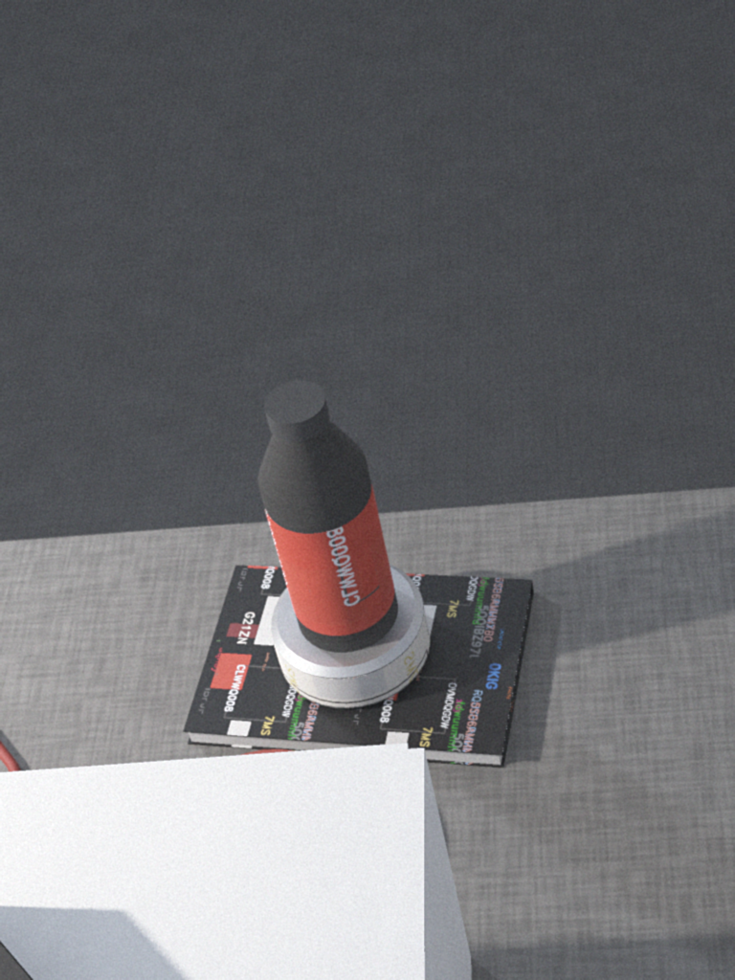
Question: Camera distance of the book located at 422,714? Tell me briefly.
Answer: I'd estimate 98.3 centimeters.

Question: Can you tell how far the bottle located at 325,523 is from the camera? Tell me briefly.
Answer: 90.2 centimeters, roughly.

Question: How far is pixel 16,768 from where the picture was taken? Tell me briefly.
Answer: That's 100.9 centimeters.

